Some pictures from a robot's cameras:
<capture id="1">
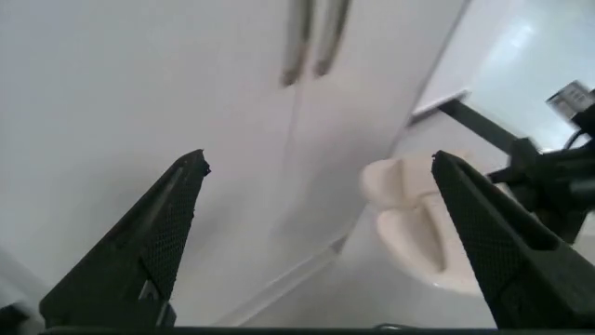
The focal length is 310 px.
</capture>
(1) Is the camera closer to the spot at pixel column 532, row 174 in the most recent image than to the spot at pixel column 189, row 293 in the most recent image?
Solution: Yep
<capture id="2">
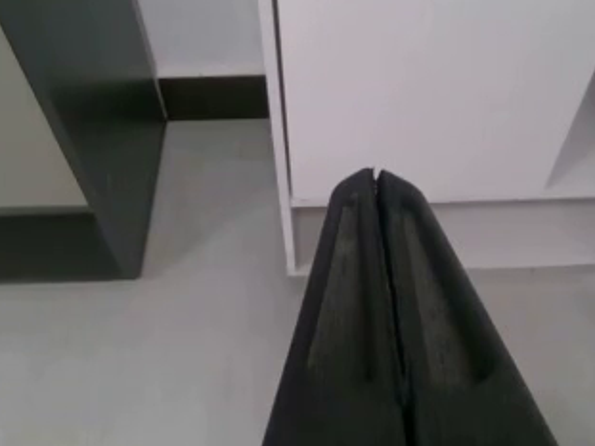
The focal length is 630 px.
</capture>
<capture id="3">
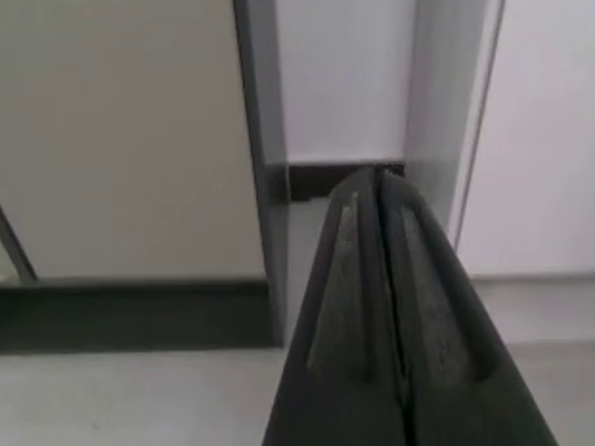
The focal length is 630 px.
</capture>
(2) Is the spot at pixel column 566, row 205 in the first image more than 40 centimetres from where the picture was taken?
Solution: Nope
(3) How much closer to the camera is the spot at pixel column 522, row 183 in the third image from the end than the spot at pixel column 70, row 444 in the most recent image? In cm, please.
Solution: 35.4 centimetres
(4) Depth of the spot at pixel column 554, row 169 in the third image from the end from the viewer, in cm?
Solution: 30.0 centimetres
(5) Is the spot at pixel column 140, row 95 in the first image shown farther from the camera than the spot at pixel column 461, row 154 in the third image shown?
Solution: Nope
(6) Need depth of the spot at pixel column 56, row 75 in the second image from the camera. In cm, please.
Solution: 51.6 centimetres
